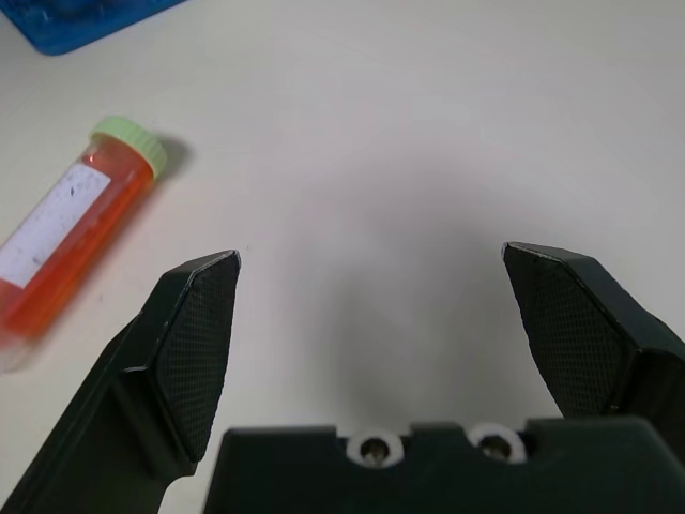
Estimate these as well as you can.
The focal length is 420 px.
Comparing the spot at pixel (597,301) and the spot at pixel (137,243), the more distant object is the spot at pixel (137,243).
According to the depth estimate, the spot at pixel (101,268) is 186 mm from the camera.
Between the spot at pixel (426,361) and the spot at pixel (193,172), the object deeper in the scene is the spot at pixel (193,172).
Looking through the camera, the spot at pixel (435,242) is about 183 mm away.
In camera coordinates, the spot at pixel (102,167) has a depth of 185 mm.
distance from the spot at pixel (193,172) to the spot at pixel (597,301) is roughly 189 mm
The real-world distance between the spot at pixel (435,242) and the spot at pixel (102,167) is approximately 150 mm.
